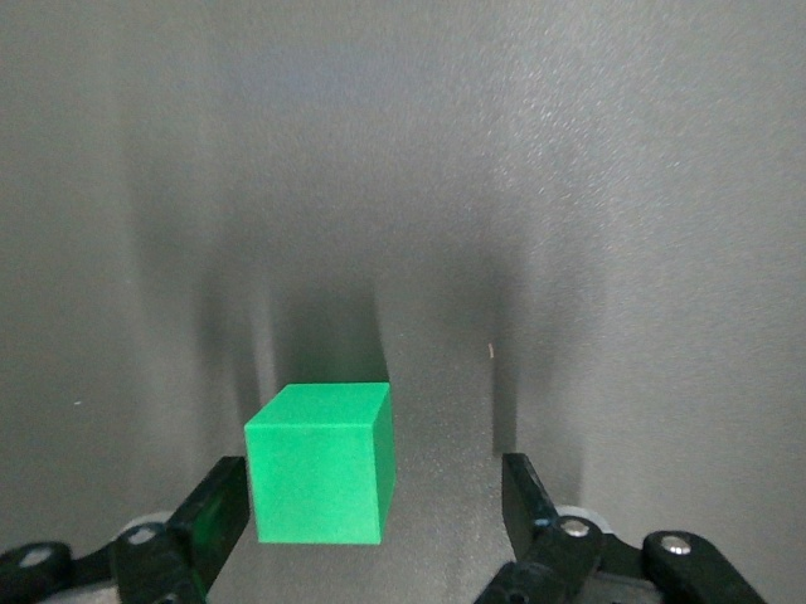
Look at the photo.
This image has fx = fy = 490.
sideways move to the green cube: left: 13 mm
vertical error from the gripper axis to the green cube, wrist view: up: 29 mm
